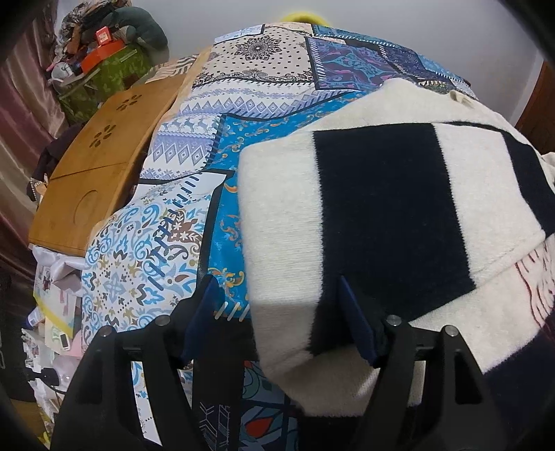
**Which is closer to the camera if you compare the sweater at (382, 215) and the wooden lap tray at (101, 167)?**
The sweater.

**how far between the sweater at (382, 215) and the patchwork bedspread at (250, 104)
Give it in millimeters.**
262 millimeters.

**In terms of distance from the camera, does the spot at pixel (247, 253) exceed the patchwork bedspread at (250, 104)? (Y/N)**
N.

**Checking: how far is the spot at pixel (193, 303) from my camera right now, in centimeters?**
8 centimeters.

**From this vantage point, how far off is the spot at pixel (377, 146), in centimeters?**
13 centimeters.

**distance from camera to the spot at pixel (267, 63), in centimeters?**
34 centimeters.

